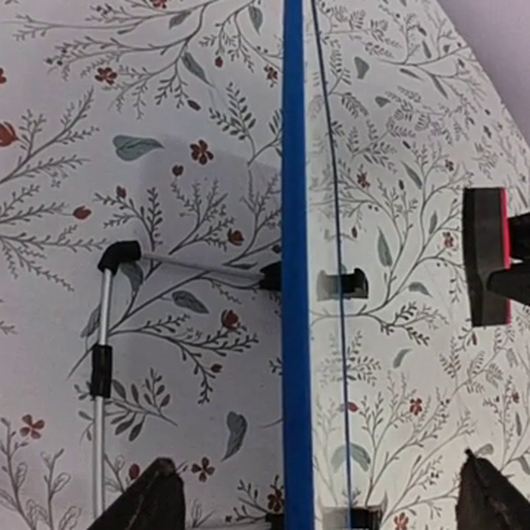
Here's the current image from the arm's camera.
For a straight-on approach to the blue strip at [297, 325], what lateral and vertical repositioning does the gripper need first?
Left: 0.5 cm; up: 2.7 cm.
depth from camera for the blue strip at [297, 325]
9.9 cm.
